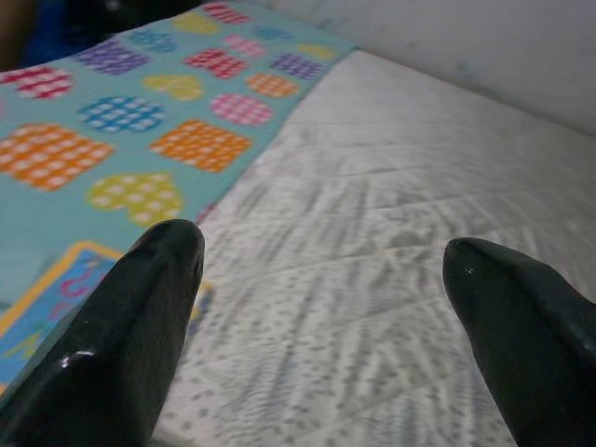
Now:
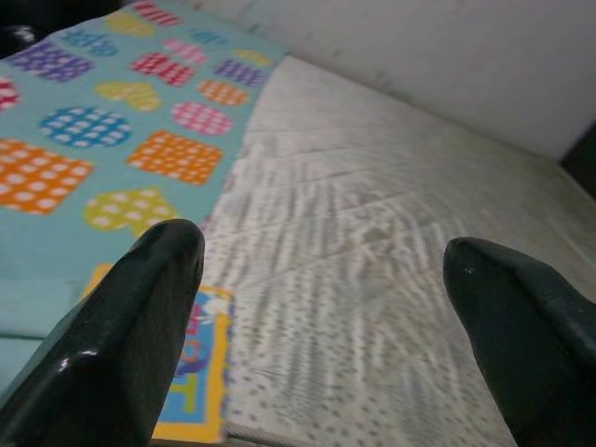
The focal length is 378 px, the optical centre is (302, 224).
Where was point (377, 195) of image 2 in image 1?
[423, 195]
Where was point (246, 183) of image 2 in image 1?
[267, 174]
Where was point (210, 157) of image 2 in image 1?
[236, 146]
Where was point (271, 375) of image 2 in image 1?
[225, 381]
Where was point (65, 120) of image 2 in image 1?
[104, 108]
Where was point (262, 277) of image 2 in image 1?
[251, 272]
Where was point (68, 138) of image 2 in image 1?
[101, 123]
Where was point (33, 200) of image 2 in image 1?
[45, 177]
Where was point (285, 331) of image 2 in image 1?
[259, 334]
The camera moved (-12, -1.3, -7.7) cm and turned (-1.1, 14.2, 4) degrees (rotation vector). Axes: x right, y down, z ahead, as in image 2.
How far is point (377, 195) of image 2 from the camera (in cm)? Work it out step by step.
Match in image 1: (423, 195)
Lens distortion: small
Corrected for the turn = (423, 195) rotated by (1.1, -14.2, -4) degrees = (323, 184)
Parallax in x = 323 - 377 = -54 px
Pixels from centre = 323 - 302 = 21 px
Depth = (focal length × move right - pixels from centre × move ahead) / parallax = (378 × (-12) - 21 × (-7.7)) / (-54) = (-4536 - (-161.7)) / (-54) = -4374.3 / (-54) = 81.0 cm
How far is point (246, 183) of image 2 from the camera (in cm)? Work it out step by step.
Match in image 1: (267, 174)
Lens distortion: small
Corrected for the turn = (267, 174) rotated by (1.1, -14.2, -4) degrees = (164, 170)
Parallax in x = 164 - 246 = -82 px
Pixels from centre = 164 - 302 = -138 px
Depth = (focal length × move right - pixels from centre × move ahead) / parallax = (378 × (-12) - (-138) × (-7.7)) / (-82) = (-4536 - 1062.6) / (-82) = -5598.6 / (-82) = 68.3 cm
